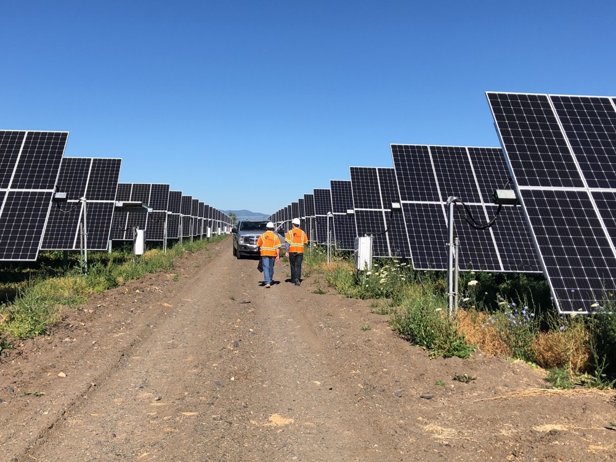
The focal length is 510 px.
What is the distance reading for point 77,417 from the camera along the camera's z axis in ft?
16.4

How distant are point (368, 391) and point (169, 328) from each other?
465 cm

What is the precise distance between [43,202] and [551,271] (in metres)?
11.6

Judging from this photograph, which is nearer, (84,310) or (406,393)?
(406,393)

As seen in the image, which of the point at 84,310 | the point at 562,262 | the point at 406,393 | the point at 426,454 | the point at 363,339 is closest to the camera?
the point at 426,454

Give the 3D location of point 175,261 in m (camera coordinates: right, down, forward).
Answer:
(-6.13, 1.42, 23.47)

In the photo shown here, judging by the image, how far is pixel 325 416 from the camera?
5221mm

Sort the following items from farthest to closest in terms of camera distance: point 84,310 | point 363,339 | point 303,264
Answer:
1. point 303,264
2. point 84,310
3. point 363,339

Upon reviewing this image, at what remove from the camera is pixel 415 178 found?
15028mm

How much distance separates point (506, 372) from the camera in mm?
6350

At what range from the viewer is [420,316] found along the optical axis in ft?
27.1

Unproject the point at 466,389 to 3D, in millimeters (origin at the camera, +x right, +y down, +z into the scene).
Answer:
(1809, 1822, 5940)

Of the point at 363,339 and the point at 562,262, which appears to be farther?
the point at 363,339

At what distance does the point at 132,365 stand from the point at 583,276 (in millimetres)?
6169

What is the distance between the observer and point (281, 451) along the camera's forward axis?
4.35m

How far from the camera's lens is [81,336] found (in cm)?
845

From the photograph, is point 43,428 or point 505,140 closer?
point 43,428

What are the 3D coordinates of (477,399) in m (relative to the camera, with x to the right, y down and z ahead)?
(1.83, 1.83, 5.62)

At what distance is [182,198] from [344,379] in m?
38.6

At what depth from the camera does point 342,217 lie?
2547 centimetres

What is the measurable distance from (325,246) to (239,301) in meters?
17.0

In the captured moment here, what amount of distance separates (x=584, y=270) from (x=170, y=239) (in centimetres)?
3586

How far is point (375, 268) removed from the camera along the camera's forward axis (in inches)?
590
